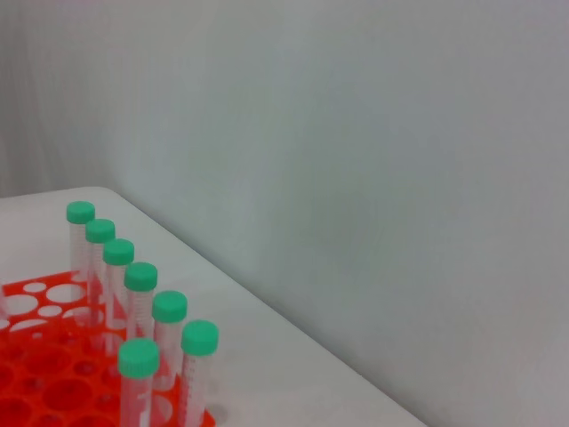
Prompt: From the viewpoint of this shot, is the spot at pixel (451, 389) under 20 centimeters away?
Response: no

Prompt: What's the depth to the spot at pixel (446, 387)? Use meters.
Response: 0.405 meters

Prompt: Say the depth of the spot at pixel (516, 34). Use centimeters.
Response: 32.2 centimeters

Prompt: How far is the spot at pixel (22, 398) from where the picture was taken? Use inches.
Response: 13.4 inches

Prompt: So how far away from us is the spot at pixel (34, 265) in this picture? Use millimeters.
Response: 533 millimeters

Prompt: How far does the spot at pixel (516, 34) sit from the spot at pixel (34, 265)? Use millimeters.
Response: 466 millimeters

